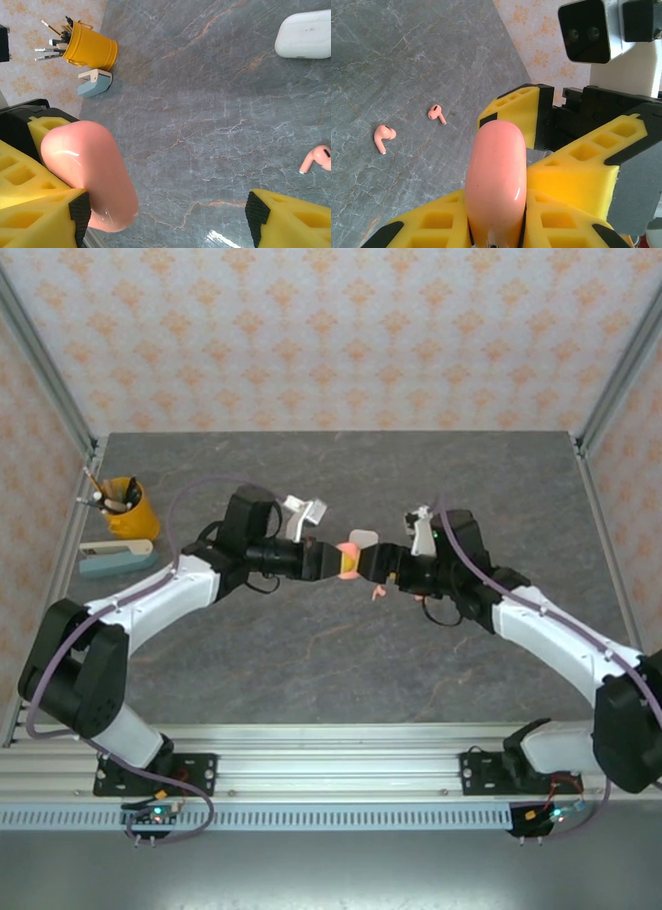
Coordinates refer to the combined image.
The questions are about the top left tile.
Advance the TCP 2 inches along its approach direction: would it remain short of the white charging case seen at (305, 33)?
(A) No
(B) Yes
(B) Yes
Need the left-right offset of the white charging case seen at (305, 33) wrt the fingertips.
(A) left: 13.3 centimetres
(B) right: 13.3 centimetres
(B) right: 13.3 centimetres
